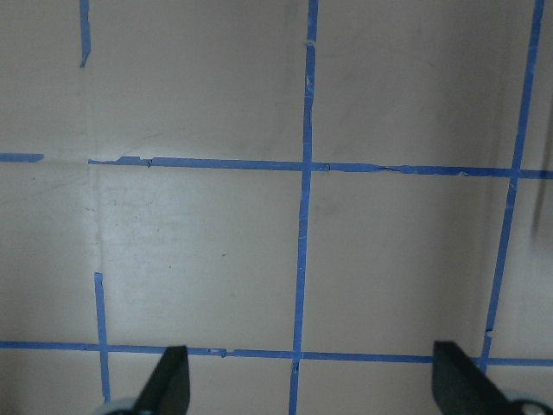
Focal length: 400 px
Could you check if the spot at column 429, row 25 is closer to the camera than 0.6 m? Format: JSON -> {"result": true}
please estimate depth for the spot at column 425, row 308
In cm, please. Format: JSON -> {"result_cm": 49.6}
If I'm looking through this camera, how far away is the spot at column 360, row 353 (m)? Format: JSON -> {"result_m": 0.510}
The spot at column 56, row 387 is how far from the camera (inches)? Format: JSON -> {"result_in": 20.7}
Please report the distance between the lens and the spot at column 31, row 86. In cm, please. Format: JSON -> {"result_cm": 44.5}
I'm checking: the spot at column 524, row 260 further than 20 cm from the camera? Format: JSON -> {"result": true}
